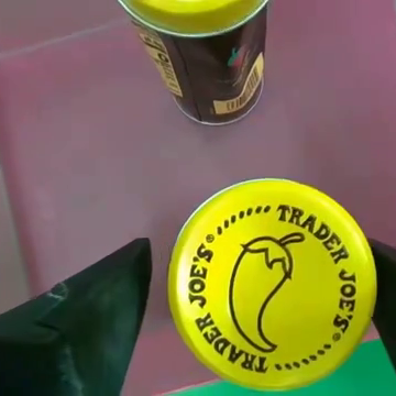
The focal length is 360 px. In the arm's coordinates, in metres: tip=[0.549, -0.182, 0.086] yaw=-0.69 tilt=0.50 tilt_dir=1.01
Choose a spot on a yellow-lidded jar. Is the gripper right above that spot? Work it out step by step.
Yellow-lidded jar: pixel (271, 283)
Going straight down, the gripper lands at: (262, 257)
Offset right in the picture ≈ 0.001 m
Offset up in the picture ≈ -0.004 m
Picture right, in the arm's axes = (cos(yaw), sin(yaw)) = (cos(-0.69), sin(-0.69)) = (0.771, -0.637)
Picture up, in the arm's axes = (-sin(yaw), cos(yaw)) = (0.637, 0.771)
Move = offset right × picture right + offset up × picture up = 0.001 × (0.771, -0.637) + (-0.004) × (0.637, 0.771) = (-0.002, -0.004) m
Goal = tip + move = (0.549, -0.182) + (-0.002, -0.004) = (0.547, -0.186) m
Length of the move = √((-0.002)² + (-0.004)²) = 0.004 m
Lined up (within 0.02 m)? 0.004 < 0.02, so yes
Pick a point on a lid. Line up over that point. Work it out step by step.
Lid: pixel (197, 274)
Going straight down, the gripper lands at: (262, 257)
Offset right in the picture ≈ -0.015 m
Offset up in the picture ≈ -0.002 m
Picture right, in the arm's axes = (cos(yaw), sin(yaw)) = (cos(-0.69), sin(-0.69)) = (0.771, -0.637)
Picture up, in the arm's axes = (-sin(yaw), cos(yaw)) = (0.637, 0.771)
Move = offset right × picture right + offset up × picture up = -0.015 × (0.771, -0.637) + (-0.002) × (0.637, 0.771) = (-0.013, 0.008) m
Goal = tip + move = (0.549, -0.182) + (-0.013, 0.008) = (0.536, -0.174) m
Length of the move = √((-0.013)² + 0.008²) = 0.015 m
Already lined up (within 0.02 m)? 0.015 < 0.02, so yes
